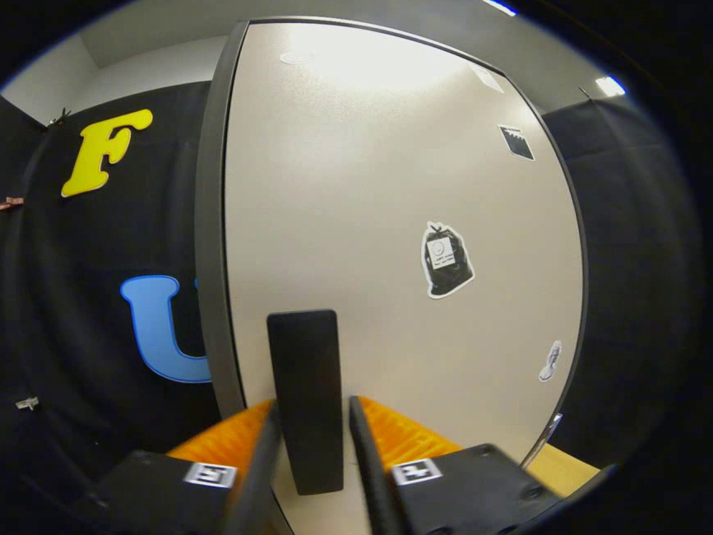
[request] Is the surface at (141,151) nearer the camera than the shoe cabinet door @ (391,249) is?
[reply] No
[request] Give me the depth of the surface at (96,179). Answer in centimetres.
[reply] Its depth is about 43.4 centimetres.
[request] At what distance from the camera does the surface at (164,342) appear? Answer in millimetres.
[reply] Approximately 473 millimetres.
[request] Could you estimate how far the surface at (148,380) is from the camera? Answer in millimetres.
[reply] It's roughly 438 millimetres from the lens.
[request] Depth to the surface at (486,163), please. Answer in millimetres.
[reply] Close to 208 millimetres.
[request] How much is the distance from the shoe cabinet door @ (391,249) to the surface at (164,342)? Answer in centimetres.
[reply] 57.8 centimetres
